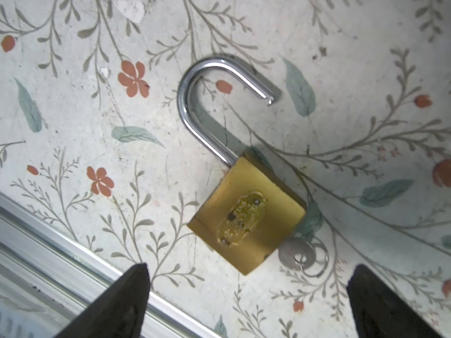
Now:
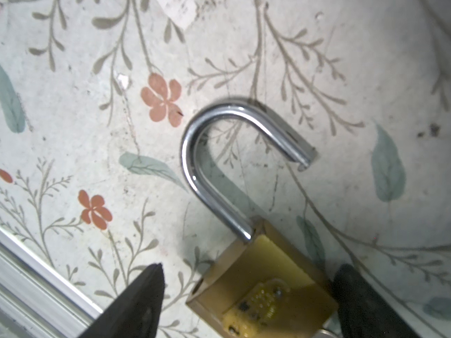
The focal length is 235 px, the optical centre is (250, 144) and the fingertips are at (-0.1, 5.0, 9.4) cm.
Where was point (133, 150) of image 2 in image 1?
[120, 124]
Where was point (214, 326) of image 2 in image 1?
[209, 242]
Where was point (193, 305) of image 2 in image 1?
[192, 224]
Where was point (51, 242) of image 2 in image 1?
[72, 218]
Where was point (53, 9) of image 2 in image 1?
[50, 32]
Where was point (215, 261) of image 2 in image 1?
[196, 200]
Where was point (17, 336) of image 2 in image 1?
[57, 311]
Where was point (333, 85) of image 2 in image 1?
[245, 37]
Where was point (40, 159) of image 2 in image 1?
[55, 149]
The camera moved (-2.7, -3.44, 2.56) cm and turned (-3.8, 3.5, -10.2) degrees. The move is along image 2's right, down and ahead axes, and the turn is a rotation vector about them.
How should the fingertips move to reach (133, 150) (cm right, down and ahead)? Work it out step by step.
In image 1: (120, 124)
Lens distortion: small
With the camera's turn undone = (120, 124) rotated by (3.8, -3.5, 10.2) degrees = (106, 82)
Parallax in y = 82 - 150 = -68 px
Pixels from centre = 82 - 144 = -62 px
Depth = (focal length * move down - pixels from centre * move ahead) / parallax = (235 * (-3.44) - (-62) * 2.56) / (-68) = (-808.4 - (-158.72)) / (-68) = -649.68 / (-68) = 9.6 cm
Right of the camera = (x - centre x) * depth / focal length = (133 - 250) * 9.6 / 235 = -4.8 cm
Down from the camera = (y - centre y) * depth / focal length = (150 - 144) * 9.6 / 235 = 0.2 cm
From the fingertips = (right, down, depth) - fingertips = (-4.8, 0.2, 9.6) - (-0.1, 5.0, 9.4) = (-4.7, -4.8, 0.2) cm
Is that point where the fingertips would close? no
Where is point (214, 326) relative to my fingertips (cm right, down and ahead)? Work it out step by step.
In image 1: (209, 242)
Lens distortion: small
With the camera's turn undone = (209, 242) rotated by (3.8, -3.5, 10.2) degrees = (180, 216)
Parallax in y = 216 - 326 = -110 px
Pixels from centre = 216 - 144 = 72 px
Depth = (focal length * move down - pixels from centre * move ahead) / parallax = (235 * (-3.44) - 72 * 2.56) / (-110) = (-808.4 - 184.32) / (-110) = -992.72 / (-110) = 9.0 cm
Right of the camera ≈ -1.3 cm
Down from the camera ≈ 6.6 cm
From the fingertips = (right, down, depth) - fingertips = (-1.3, 6.6, 9.0) - (-0.1, 5.0, 9.4) = (-1.2, 1.6, -0.4) cm
Is that point where the fingertips would close? maybe
